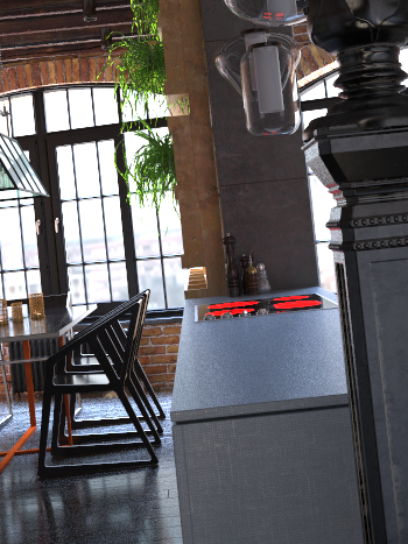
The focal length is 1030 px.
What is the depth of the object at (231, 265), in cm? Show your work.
Endpoints: (229, 233), (235, 296)
Real size ≈ 27.9 cm
Size in pixels = √((235 - 229)² + (296 - 233)²) = 63 px
Distance from the camera = focal length · real size / size in pixels = 1030 · 27.9 / 63 = 456.1 cm
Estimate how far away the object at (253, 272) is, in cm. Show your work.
Endpoints: (252, 251), (252, 294)
Real size ≈ 19.1 cm
Size in pixels = 294 - 251 = 43 px
Distance from the camera = focal length · real size / size in pixels = 1030 · 19.1 / 43 = 457.5 cm
